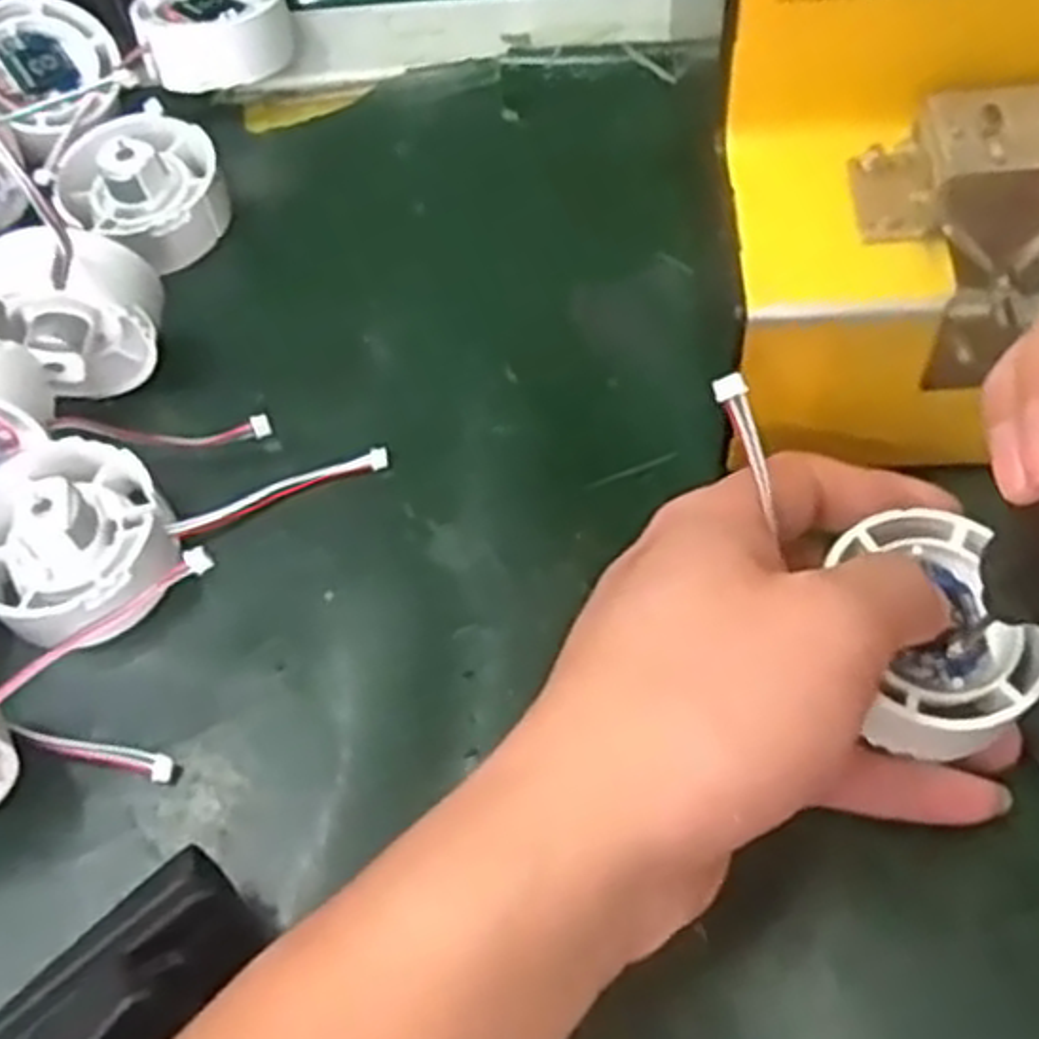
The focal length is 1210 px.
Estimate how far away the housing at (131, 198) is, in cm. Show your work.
Opposite edges: (72, 143), (227, 231)
Real size ≈ 6.1 cm
Apparent size = sqrt((227 - 72)^2 + (231 - 143)^2) = 178 px
Depth = focal length * real size / apparent size = 1210 * 6.1 / 178 = 41.5 cm
